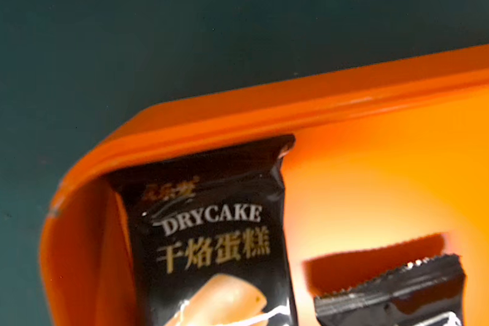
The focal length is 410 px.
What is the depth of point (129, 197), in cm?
10.8
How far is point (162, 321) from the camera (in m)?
0.109
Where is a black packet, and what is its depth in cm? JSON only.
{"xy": [204, 202], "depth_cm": 10.9}
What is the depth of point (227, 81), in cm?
13.3
